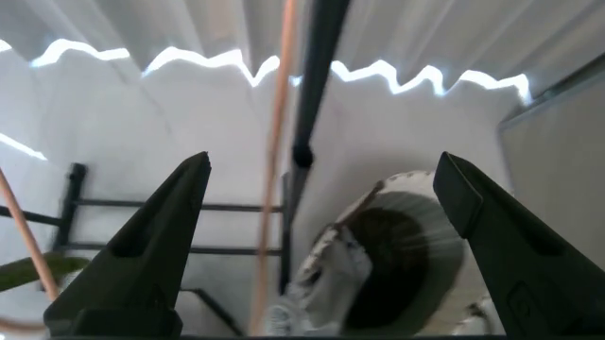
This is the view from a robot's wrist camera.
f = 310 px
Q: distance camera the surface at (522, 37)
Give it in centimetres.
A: 100.0 cm
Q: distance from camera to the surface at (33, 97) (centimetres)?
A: 109.9 cm
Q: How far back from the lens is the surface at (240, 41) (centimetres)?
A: 105.7 cm
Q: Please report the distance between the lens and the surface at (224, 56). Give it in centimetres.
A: 116.8 cm
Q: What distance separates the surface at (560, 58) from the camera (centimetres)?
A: 109.2 cm
